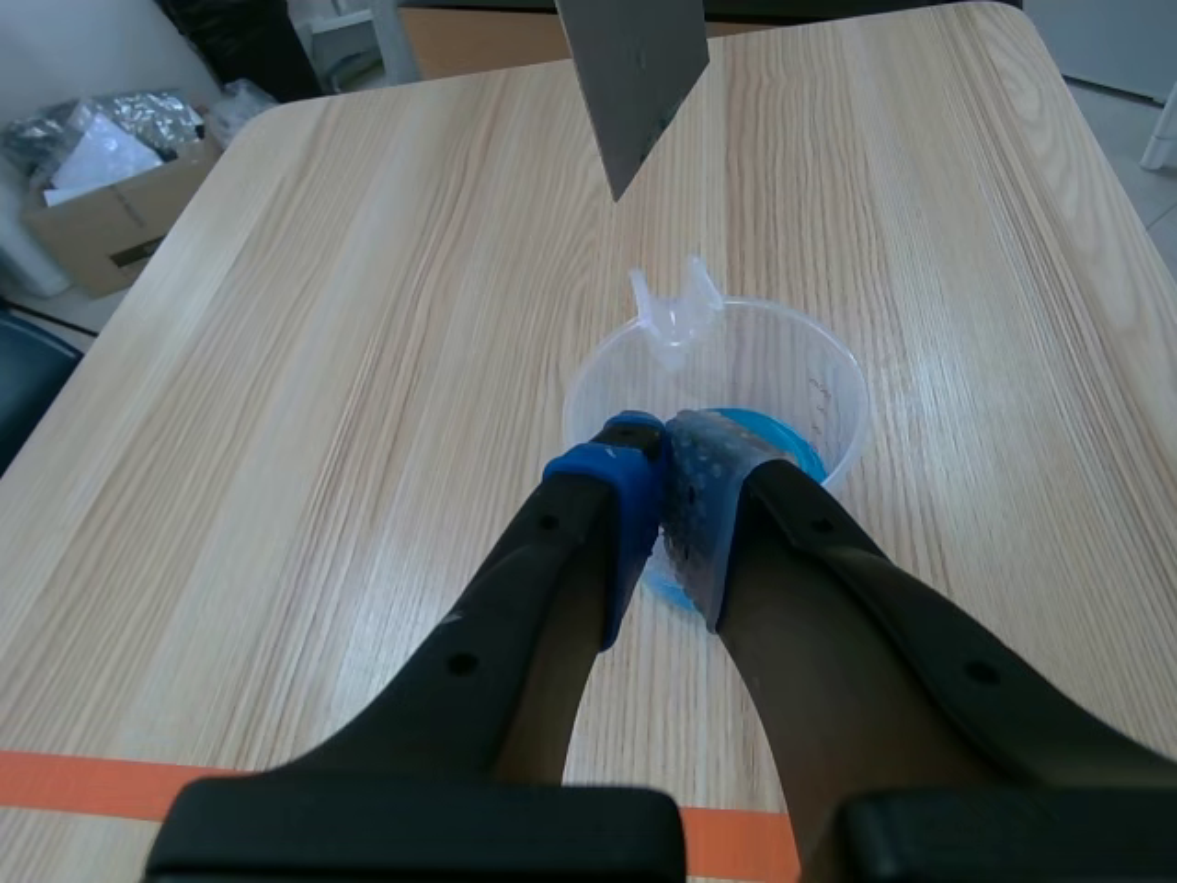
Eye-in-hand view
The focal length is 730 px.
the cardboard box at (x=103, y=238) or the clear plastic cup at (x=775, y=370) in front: the clear plastic cup
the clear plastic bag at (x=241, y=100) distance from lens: 185.5cm
